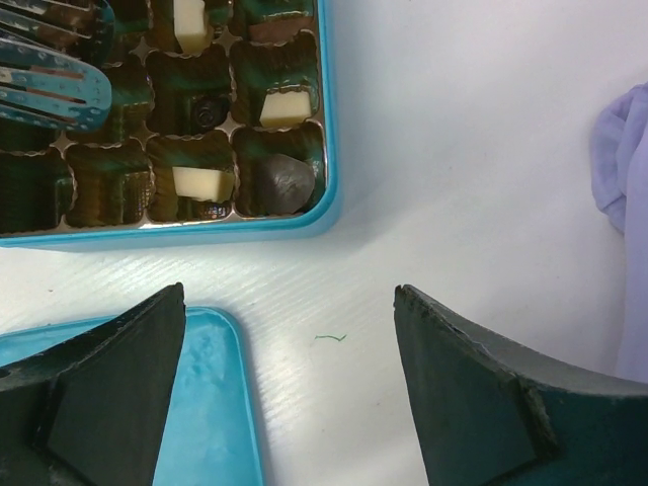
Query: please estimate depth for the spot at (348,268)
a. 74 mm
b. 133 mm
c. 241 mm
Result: c
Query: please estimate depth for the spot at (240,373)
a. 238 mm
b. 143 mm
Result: a
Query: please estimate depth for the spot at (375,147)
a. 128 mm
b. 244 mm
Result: b
